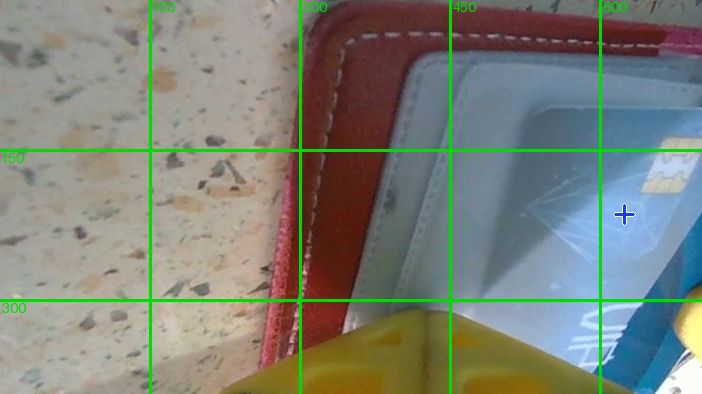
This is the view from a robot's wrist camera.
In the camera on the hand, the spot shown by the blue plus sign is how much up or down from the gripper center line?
up 1.8 cm
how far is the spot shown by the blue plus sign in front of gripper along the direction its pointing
roughly 1.3 cm
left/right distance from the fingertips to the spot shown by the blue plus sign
right 3.6 cm
